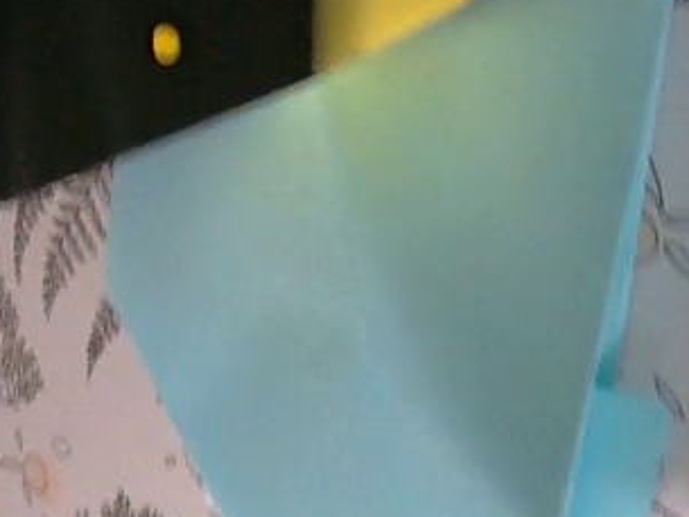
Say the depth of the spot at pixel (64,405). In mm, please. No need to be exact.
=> 190 mm
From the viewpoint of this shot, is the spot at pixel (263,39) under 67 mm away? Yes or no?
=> No
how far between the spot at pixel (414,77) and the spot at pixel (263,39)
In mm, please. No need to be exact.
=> 44 mm
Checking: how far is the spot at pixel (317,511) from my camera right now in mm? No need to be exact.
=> 152 mm
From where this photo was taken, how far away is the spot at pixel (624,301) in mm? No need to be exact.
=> 120 mm
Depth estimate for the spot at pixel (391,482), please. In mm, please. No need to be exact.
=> 142 mm
